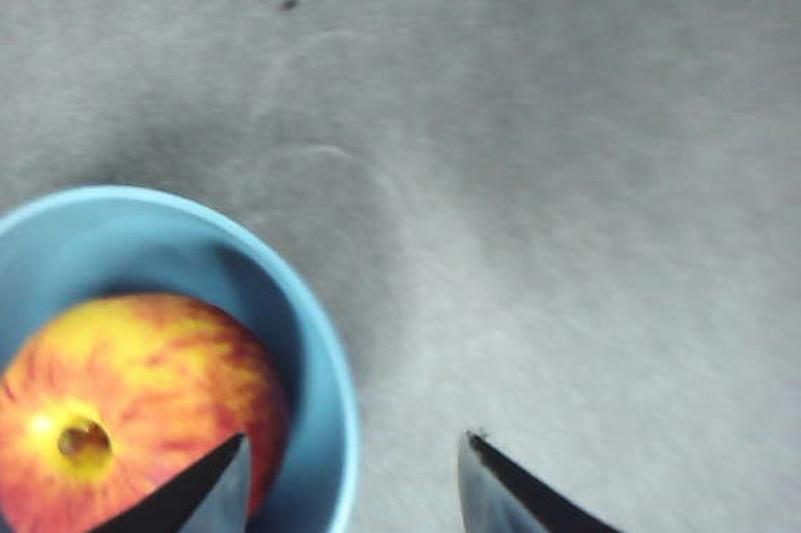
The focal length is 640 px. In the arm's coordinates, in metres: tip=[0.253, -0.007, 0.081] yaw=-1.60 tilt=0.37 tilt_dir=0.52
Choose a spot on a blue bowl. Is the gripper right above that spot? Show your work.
Blue bowl: pixel (321, 414)
Spot straight below the gripper: (404, 393)
Offset right in the image ≈ -0.018 m
Offset up in the image ≈ -0.002 m
Image right, in the arm's axes = (cos(yaw), sin(yaw)) = (cos(-1.60), sin(-1.60)) = (-0.029, -1.000)
Image up, in the arm's axes = (-sin(yaw), cos(yaw)) = (1.000, -0.029)
Move = offset right * image right + offset up * image up = -0.018 * (-0.029, -1.000) + (-0.002) * (1.000, -0.029) = (-0.001, 0.018) m
Target = tip + move = (0.253, -0.007) + (-0.001, 0.018) = (0.252, 0.011) m
Length of the move = sqrt((-0.001)^2 + 0.018^2) = 0.018 m
Lined up (within 0.02 m)? 0.018 < 0.02, so yes
